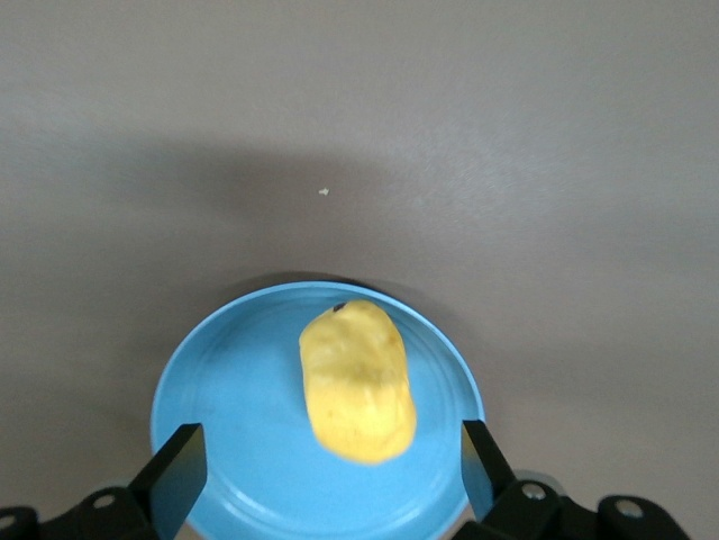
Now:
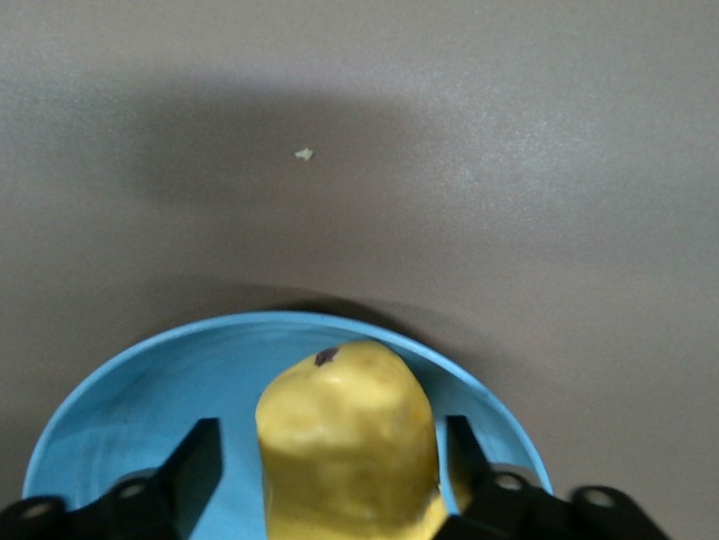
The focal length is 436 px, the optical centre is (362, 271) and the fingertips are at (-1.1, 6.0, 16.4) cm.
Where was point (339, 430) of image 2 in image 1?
[349, 343]
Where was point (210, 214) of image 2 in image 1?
[267, 227]
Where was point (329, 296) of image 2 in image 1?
[340, 275]
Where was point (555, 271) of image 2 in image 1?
[477, 258]
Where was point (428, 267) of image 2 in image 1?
[399, 257]
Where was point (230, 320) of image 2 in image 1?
[283, 287]
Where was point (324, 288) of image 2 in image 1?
[336, 270]
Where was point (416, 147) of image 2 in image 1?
[389, 186]
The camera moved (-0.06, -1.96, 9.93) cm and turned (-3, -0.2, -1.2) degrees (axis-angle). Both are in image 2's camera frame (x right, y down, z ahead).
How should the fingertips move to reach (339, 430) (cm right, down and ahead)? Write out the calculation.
In image 1: (349, 343)
Lens distortion: small
With the camera's turn undone = (349, 343) rotated by (3, 0.2, 1.2) degrees = (349, 319)
Disparity in y = 319 - 430 = -111 px
Pixels from centre = 319 - 271 = 48 px
Depth = (focal length · move down - pixels from centre · move ahead) / disparity = (436 · (-1.96) - 48 · 9.93) / (-111) = (-854.56 - 476.64) / (-111) = -1331.2 / (-111) = 12.0 cm
Right of the camera = (x - centre x) · depth / focal length = (339 - 362) · 12.0 / 436 = -0.6 cm
Down from the camera = (y - centre y) · depth / focal length = (430 - 271) · 12.0 / 436 = 4.4 cm
Offset = (right, down, depth) - fingertips = (-0.6, 4.4, 12.0) - (-1.1, 6.0, 16.4) = (0.5, -1.6, -4.4) cm
Between the fingers? no
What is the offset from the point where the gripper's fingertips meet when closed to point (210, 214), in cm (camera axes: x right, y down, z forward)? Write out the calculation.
In image 1: (267, 227)
Lens distortion: small
With the camera's turn undone = (267, 227) rotated by (3, 0.2, 1.2) degrees = (269, 202)
Disparity in x = 269 - 210 = 59 px
Pixels from centre = 269 - 362 = -93 px
Depth = (focal length · move right - pixels from centre · move ahead) / disparity = (436 · (-0.06) - (-93) · 9.93) / 59 = (-26.16 - (-923.49)) / 59 = 897.33 / 59 = 15.2 cm
Right of the camera = (x - centre x) · depth / focal length = (210 - 362) · 15.2 / 436 = -5.3 cm
Down from the camera = (y - centre y) · depth / focal length = (214 - 271) · 15.2 / 436 = -2.0 cm
Offset = (right, down, depth) - fingertips = (-5.3, -2.0, 15.2) - (-1.1, 6.0, 16.4) = (-4.2, -8.0, -1.2) cm
Between the fingers? no
